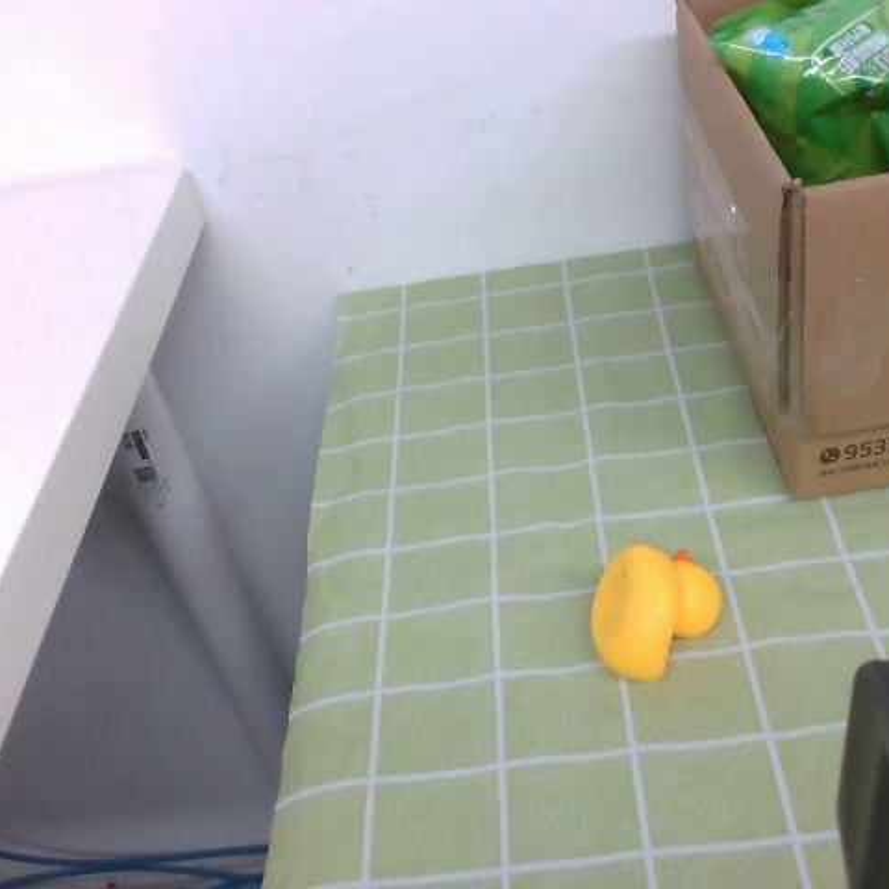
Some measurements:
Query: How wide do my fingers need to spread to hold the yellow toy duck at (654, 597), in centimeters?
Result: 5.3 cm.
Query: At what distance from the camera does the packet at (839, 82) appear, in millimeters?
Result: 466 mm.
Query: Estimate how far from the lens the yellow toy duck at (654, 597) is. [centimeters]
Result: 42.0 cm.
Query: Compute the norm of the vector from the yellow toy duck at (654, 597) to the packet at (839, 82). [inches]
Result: 9.0 in.
